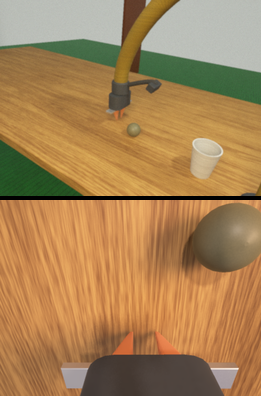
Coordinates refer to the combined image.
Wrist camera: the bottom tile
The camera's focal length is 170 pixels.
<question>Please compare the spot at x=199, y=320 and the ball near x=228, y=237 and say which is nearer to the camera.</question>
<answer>Looks like the ball near x=228, y=237.</answer>
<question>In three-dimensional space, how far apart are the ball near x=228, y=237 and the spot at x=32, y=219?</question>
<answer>5.4in or so.</answer>
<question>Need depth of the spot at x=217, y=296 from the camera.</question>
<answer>It's about 5.9in away.</answer>
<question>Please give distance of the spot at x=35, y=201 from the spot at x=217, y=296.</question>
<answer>It comes to 6.6in.</answer>
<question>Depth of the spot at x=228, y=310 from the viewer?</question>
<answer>Roughly 6.2in.</answer>
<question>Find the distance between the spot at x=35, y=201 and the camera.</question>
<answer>Roughly 4.8in.</answer>
